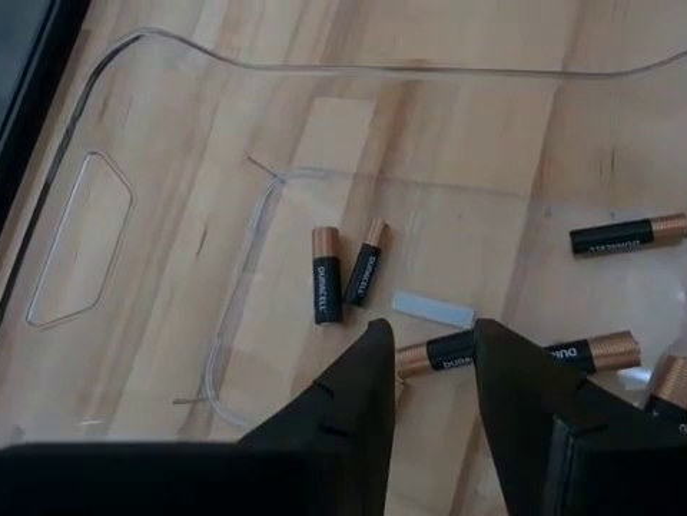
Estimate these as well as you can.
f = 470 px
If the camera image were flipped horizontally, on which side of the black-and-copper battery at (x=617, y=237) would the dark copper-ended battery at (x=369, y=252) appear, right or left? Answer: right
Moving leftward in the image from the dark copper-ended battery at (x=369, y=252), is the gripper heading away from or toward the black-and-copper battery at (x=617, y=237)? Answer: away from
